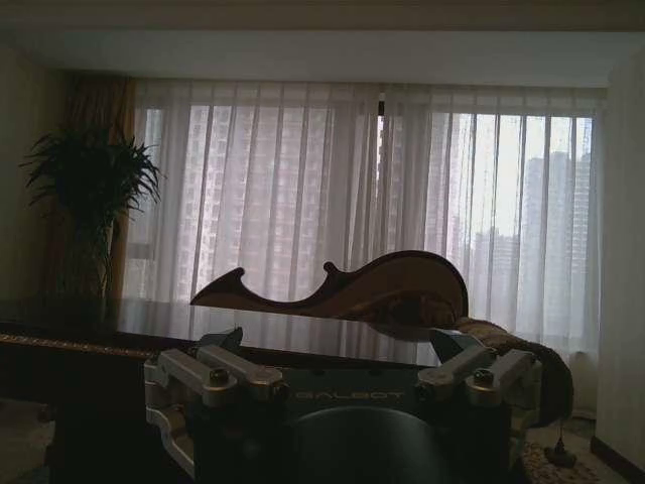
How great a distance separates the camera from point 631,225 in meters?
2.03

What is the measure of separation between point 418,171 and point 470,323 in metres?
1.39

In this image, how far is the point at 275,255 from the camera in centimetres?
298.4

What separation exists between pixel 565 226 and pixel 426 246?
984 millimetres

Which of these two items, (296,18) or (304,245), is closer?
(296,18)

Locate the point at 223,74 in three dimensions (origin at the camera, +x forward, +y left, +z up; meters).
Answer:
(2.847, 0.689, 1.232)

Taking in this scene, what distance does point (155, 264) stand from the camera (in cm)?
310.0

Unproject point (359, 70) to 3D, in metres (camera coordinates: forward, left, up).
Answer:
(2.610, -0.274, 1.155)

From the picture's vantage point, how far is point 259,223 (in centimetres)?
301.2

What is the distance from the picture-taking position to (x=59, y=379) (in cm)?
70.4

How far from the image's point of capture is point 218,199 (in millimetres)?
3058

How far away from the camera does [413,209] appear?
292.0cm

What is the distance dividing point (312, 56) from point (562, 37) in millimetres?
1380

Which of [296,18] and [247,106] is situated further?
[247,106]

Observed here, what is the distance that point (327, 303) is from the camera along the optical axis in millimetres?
2302

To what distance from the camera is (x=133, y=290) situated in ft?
9.99

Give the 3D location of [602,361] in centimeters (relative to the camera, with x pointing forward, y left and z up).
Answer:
(220.6, -160.7, -66.8)

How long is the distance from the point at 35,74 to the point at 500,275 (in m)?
3.62

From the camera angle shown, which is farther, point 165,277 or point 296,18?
point 165,277

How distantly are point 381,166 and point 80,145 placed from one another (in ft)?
6.50

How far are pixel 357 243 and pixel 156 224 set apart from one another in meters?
1.59
